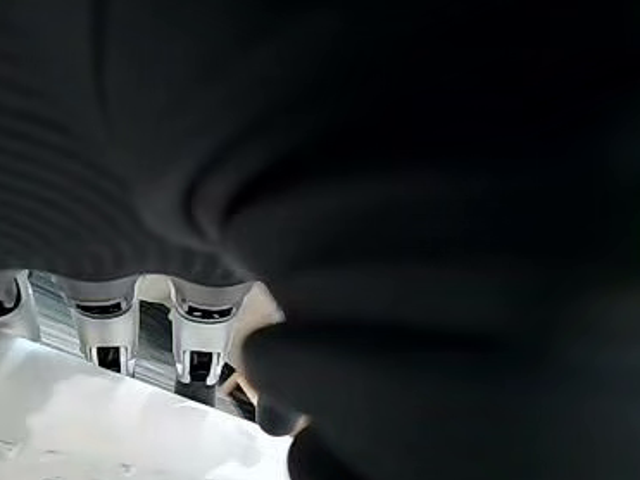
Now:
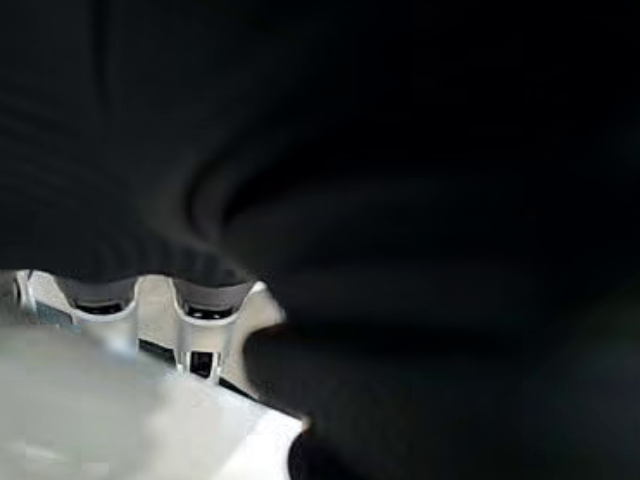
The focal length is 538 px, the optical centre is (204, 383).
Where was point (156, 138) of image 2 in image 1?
on the gripper
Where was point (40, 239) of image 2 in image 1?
on the gripper
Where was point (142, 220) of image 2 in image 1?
on the gripper
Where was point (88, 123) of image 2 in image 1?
on the gripper
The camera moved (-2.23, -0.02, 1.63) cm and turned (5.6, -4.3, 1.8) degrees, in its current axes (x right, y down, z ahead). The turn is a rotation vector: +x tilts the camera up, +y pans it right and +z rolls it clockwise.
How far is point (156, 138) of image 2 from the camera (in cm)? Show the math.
Match in image 1: it moves with the camera, so can't triangulate
Depth by eye ≈ 6.4 cm
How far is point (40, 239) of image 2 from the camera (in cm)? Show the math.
Match in image 1: it moves with the camera, so can't triangulate
Depth by eye ≈ 8.8 cm
